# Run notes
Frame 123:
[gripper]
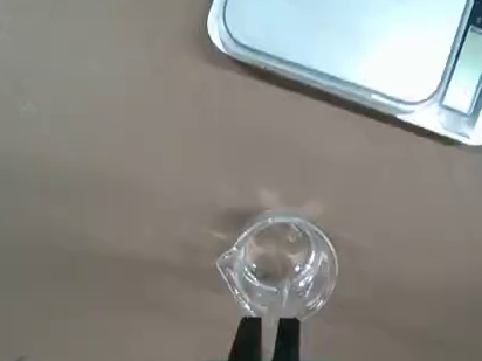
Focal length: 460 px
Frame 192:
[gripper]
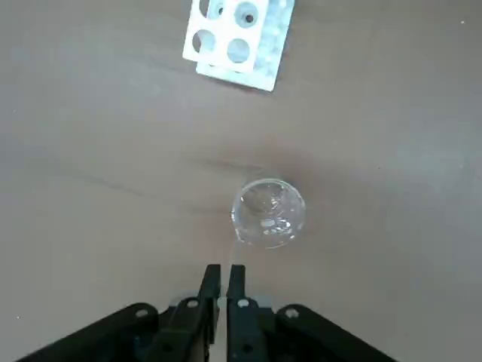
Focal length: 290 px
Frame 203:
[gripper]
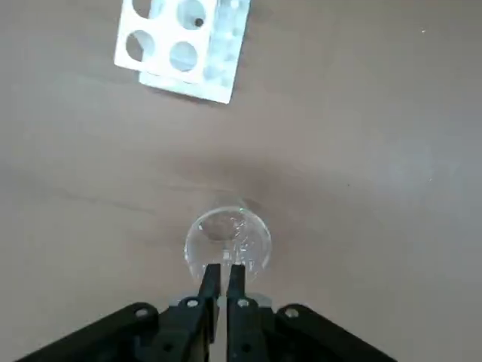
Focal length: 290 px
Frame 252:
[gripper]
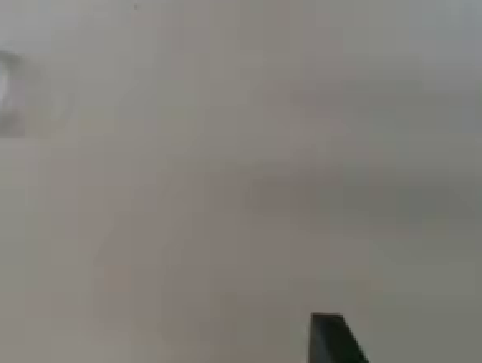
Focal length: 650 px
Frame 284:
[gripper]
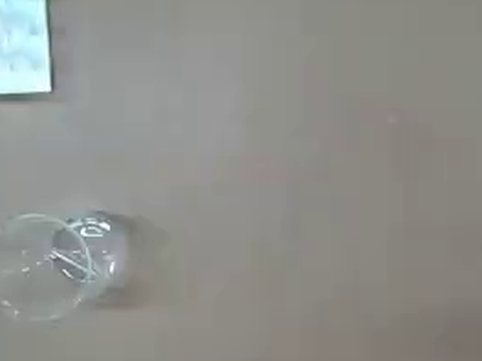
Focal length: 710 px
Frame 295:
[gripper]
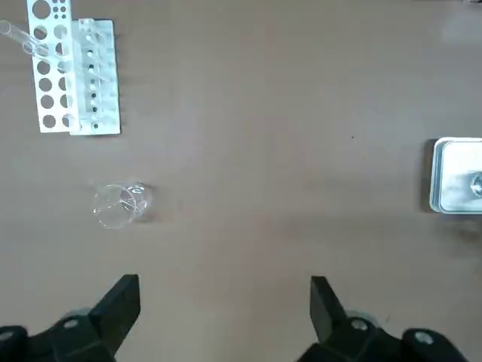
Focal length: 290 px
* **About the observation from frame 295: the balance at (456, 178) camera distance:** 55.9 centimeters
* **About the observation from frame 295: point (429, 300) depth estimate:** 61.5 centimeters
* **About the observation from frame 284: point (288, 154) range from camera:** 60.3 centimeters
